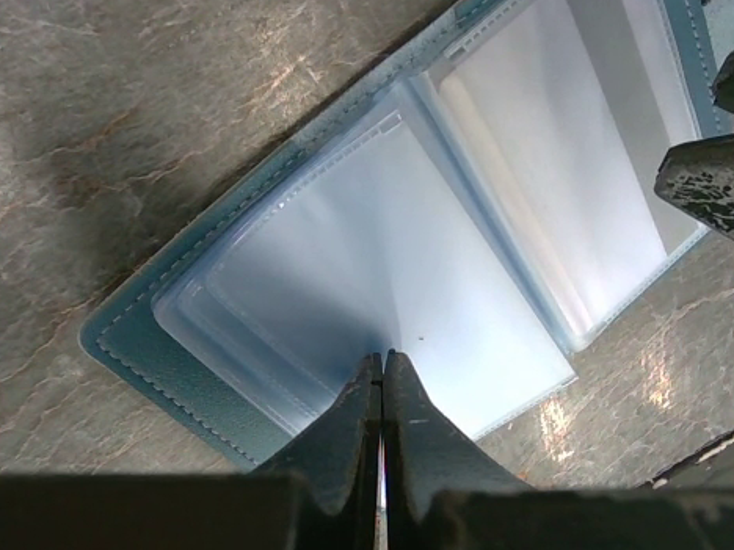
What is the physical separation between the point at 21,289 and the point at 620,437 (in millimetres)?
191

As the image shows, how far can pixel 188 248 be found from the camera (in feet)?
0.408

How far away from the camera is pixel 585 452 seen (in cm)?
20.9

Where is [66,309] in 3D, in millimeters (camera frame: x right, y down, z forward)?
(-60, 7, 125)

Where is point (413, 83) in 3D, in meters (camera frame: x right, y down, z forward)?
(0.010, -0.040, 0.130)

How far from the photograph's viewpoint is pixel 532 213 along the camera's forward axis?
0.153m

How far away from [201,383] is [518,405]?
0.092 metres

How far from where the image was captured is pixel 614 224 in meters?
0.165

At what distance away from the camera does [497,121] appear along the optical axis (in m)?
0.140

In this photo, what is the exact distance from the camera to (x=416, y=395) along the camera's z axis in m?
0.114

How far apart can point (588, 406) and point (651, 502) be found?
0.590 ft

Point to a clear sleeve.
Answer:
(348, 243)

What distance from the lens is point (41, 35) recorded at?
4.19 inches

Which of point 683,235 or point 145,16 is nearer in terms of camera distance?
point 145,16

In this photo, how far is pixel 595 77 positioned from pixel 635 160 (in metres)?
0.027

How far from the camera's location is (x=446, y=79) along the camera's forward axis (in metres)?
0.132

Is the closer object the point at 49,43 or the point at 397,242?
the point at 49,43

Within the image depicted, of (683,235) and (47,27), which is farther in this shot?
(683,235)
